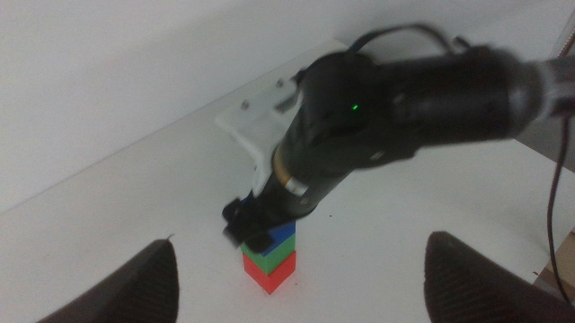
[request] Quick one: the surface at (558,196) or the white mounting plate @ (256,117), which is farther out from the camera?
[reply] the surface at (558,196)
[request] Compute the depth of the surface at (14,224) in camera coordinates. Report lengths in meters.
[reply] 0.617 meters
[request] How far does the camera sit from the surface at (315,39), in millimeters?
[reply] 951 millimeters
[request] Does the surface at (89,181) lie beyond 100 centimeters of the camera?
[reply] no
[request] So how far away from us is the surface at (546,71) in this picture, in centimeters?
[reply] 22.9 centimeters
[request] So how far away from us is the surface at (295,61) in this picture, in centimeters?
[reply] 91.6 centimeters
